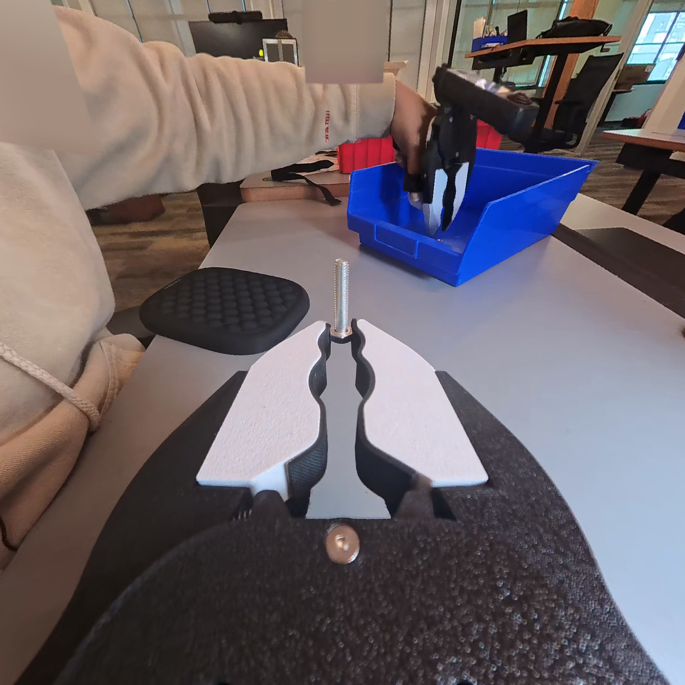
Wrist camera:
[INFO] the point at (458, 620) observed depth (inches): 1.6
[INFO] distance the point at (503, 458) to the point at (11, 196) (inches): 12.6
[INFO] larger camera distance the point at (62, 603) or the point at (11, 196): point at (11, 196)
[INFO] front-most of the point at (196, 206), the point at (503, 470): point at (503, 470)
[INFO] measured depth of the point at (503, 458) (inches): 2.7
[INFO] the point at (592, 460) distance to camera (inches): 7.6
